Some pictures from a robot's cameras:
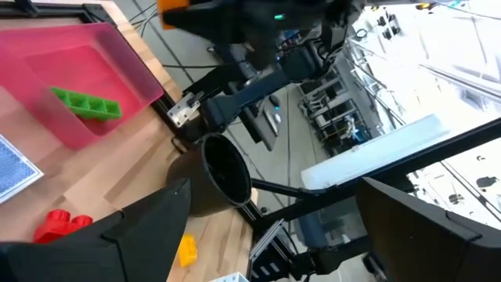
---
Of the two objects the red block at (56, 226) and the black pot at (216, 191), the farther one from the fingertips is the black pot.
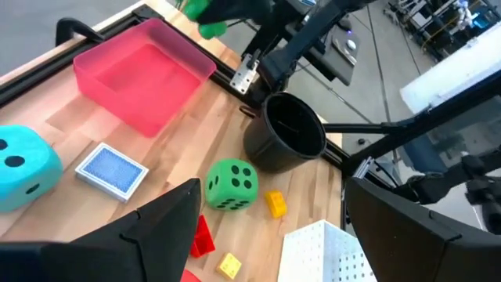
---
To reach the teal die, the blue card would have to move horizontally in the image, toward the left.
